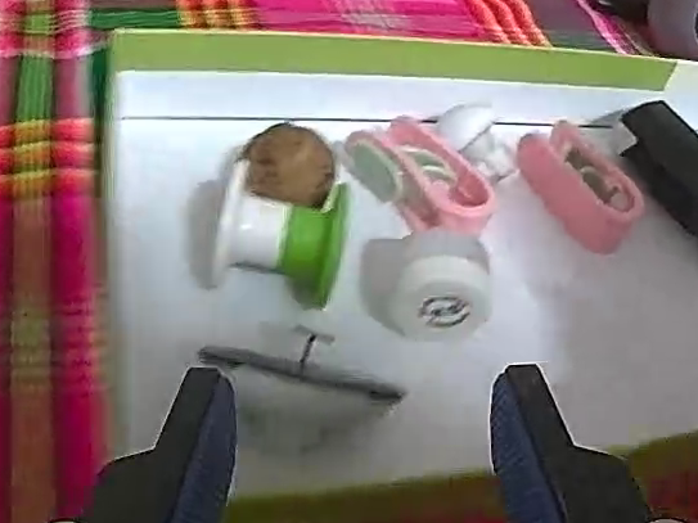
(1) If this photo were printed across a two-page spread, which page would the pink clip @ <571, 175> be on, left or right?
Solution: right
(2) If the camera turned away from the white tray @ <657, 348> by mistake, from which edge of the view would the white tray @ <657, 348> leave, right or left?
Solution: right
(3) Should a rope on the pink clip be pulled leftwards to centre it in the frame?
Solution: yes
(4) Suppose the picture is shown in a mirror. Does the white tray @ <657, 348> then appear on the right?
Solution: no
